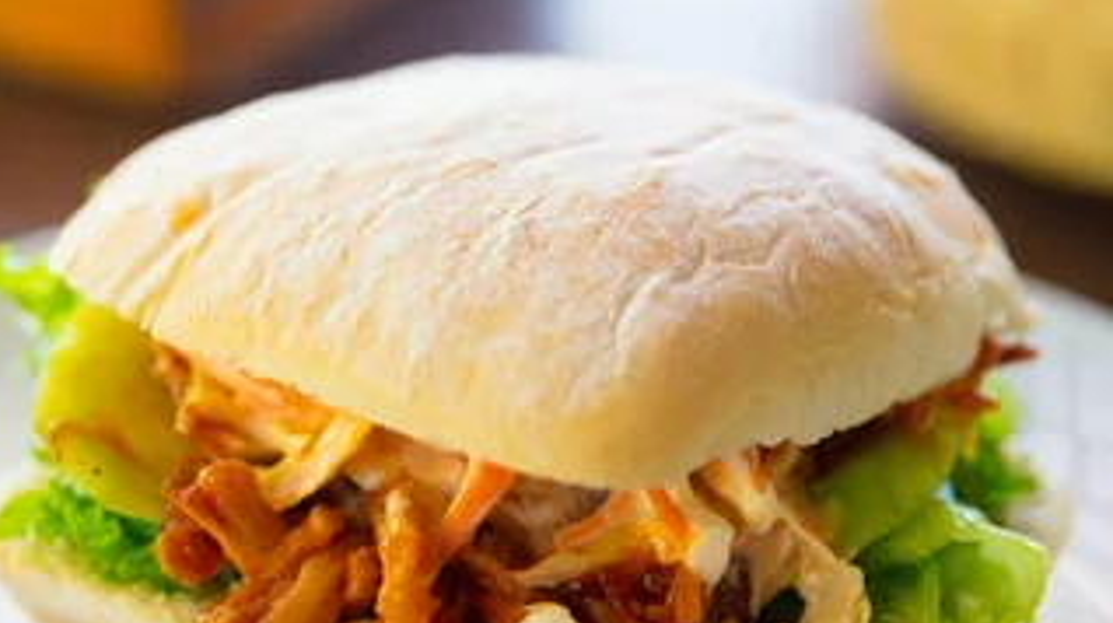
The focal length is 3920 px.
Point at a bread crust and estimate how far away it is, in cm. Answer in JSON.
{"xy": [558, 260], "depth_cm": 48.7}
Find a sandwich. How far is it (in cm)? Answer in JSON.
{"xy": [526, 435], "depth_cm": 47.5}
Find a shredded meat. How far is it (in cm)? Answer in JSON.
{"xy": [449, 561], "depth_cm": 49.5}
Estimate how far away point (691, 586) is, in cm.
48.2
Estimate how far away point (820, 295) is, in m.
0.49
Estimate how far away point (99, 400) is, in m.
0.52
